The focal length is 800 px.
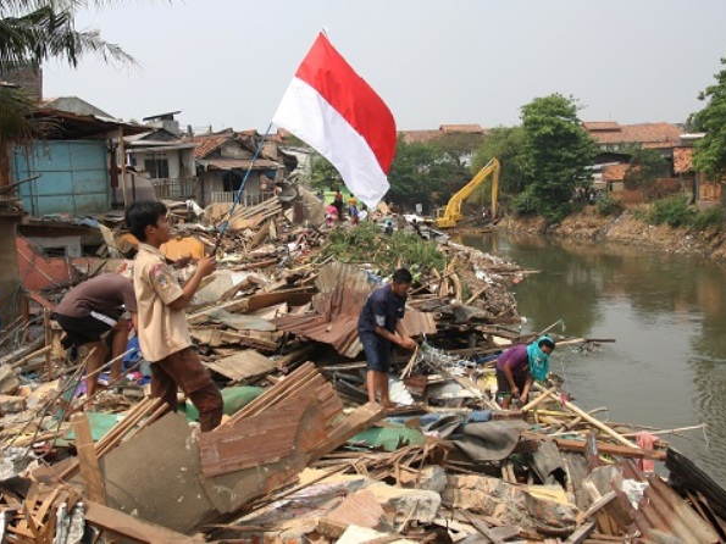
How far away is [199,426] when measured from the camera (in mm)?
4994

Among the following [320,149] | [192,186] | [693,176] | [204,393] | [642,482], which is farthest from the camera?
[693,176]

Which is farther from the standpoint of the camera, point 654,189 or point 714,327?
point 654,189

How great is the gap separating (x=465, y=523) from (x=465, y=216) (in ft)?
156

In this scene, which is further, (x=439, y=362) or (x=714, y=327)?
(x=714, y=327)

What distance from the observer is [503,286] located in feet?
74.9

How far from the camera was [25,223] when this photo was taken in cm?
1470

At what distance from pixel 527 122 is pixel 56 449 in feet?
129

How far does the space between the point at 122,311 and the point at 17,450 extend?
5.58 ft

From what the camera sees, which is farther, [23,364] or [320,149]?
[23,364]

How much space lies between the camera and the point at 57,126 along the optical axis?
17.0 m

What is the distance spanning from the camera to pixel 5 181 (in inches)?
447

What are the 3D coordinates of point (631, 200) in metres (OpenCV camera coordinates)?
(13.95, -3.71, 41.63)

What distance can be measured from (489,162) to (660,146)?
53.5 feet

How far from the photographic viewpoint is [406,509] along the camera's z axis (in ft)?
15.4

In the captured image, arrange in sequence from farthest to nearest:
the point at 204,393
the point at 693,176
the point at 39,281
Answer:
the point at 693,176, the point at 39,281, the point at 204,393

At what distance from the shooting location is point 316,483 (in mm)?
5058

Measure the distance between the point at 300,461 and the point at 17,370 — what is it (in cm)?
512

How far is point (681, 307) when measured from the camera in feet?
72.8

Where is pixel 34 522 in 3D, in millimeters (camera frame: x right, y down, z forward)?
(-1706, 1303, 4156)

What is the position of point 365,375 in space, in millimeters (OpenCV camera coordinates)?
(25, 1050, 8156)

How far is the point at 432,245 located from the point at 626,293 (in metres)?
10.0

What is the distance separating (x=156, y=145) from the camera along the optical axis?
2717 centimetres
